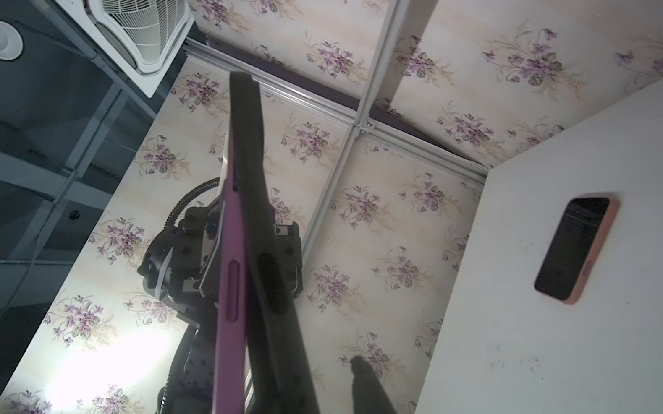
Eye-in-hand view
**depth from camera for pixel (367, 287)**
30.8 in

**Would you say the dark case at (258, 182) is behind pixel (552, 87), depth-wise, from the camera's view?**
no

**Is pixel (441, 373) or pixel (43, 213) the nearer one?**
pixel (441, 373)

